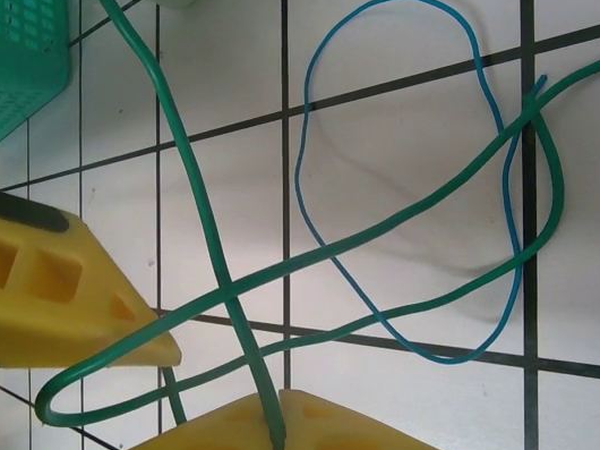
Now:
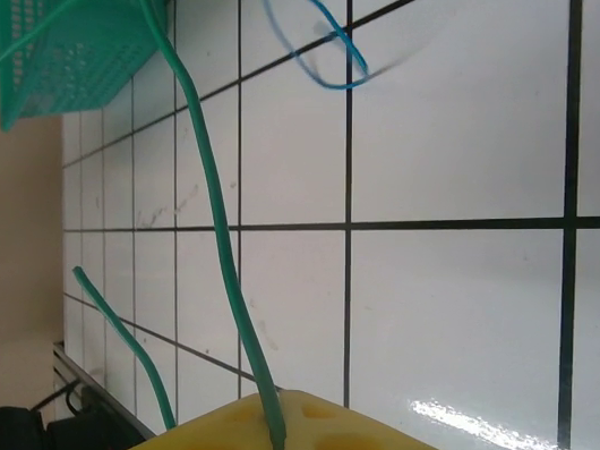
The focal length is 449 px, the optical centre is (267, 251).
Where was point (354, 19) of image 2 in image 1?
[290, 106]
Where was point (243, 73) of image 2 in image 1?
[163, 140]
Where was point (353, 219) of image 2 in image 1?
[292, 322]
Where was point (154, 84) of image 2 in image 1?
[55, 132]
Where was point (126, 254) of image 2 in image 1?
hidden
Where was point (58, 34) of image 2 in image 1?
out of view
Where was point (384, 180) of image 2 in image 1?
[327, 285]
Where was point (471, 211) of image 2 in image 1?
[425, 333]
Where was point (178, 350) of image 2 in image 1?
[84, 440]
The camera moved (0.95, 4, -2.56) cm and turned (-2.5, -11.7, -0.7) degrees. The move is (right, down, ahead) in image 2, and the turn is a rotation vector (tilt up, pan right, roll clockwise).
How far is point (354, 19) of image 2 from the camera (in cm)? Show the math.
Match in image 1: (290, 106)
Lens distortion: small
Corrected for the turn = (290, 106) rotated by (2.5, 11.7, 0.7) degrees = (387, 80)
Disparity in y = 80 - 19 = 61 px
Pixels from centre = 80 - 251 = -171 px
Depth = (focal length * move down - pixels from centre * move ahead) / disparity = (449 * 4 - (-171) * (-2.56)) / 61 = (1796 - 437.76) / 61 = 1358.24 / 61 = 22.3 cm
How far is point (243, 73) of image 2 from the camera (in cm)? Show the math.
Match in image 1: (163, 140)
Lens distortion: small
Corrected for the turn = (163, 140) rotated by (2.5, 11.7, 0.7) degrees = (257, 121)
Disparity in y = 121 - 73 = 48 px
Pixels from centre = 121 - 251 = -130 px
Depth = (focal length * move down - pixels from centre * move ahead) / disparity = (449 * 4 - (-130) * (-2.56)) / 48 = (1796 - 332.8) / 48 = 1463.2 / 48 = 30.5 cm
